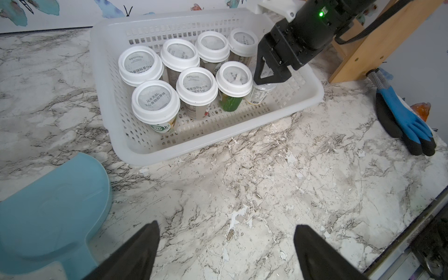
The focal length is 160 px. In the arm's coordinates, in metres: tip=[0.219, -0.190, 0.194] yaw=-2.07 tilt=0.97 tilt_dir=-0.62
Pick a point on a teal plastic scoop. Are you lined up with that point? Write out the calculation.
Teal plastic scoop: at (48, 206)
Going straight down, the gripper lands at: (206, 232)
Gap right in the picture ≈ -0.237 m
Gap up in the picture ≈ 0.033 m
Picture right, in the arm's axes = (cos(yaw), sin(yaw)) = (cos(-2.07), sin(-2.07)) = (-0.479, -0.878)
Picture up, in the arm's axes = (-sin(yaw), cos(yaw)) = (0.878, -0.479)
Move = gap right × picture right + gap up × picture up = -0.237 × (-0.479, -0.878) + 0.033 × (0.878, -0.479) = (0.142, 0.192) m
Target = tip + move = (0.219, -0.190) + (0.142, 0.192) = (0.361, 0.002) m
Distance to move = √(0.142² + 0.192²) = 0.239 m
Lined up (within 0.02 m)? 0.239 ≥ 0.02, so no
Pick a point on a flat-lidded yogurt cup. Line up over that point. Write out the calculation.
Flat-lidded yogurt cup: at (260, 93)
Going straight down, the gripper lands at: (206, 232)
Gap right in the picture ≈ 0.095 m
Gap up in the picture ≈ 0.237 m
Picture right, in the arm's axes = (cos(yaw), sin(yaw)) = (cos(-2.07), sin(-2.07)) = (-0.479, -0.878)
Picture up, in the arm's axes = (-sin(yaw), cos(yaw)) = (0.878, -0.479)
Move = gap right × picture right + gap up × picture up = 0.095 × (-0.479, -0.878) + 0.237 × (0.878, -0.479) = (0.163, -0.197) m
Target = tip + move = (0.219, -0.190) + (0.163, -0.197) = (0.382, -0.387) m
Distance to move = √(0.163² + (-0.197)²) = 0.256 m
Already lined up (within 0.02 m)? 0.256 ≥ 0.02, so no
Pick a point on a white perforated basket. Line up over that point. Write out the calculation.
White perforated basket: at (313, 97)
Going straight down, the gripper lands at: (206, 232)
Gap right in the picture ≈ 0.168 m
Gap up in the picture ≈ 0.194 m
Picture right, in the arm's axes = (cos(yaw), sin(yaw)) = (cos(-2.07), sin(-2.07)) = (-0.479, -0.878)
Picture up, in the arm's axes = (-sin(yaw), cos(yaw)) = (0.878, -0.479)
Move = gap right × picture right + gap up × picture up = 0.168 × (-0.479, -0.878) + 0.194 × (0.878, -0.479) = (0.090, -0.240) m
Target = tip + move = (0.219, -0.190) + (0.090, -0.240) = (0.309, -0.430) m
Distance to move = √(0.090² + (-0.240)²) = 0.256 m
Already lined up (within 0.02 m)? 0.256 ≥ 0.02, so no
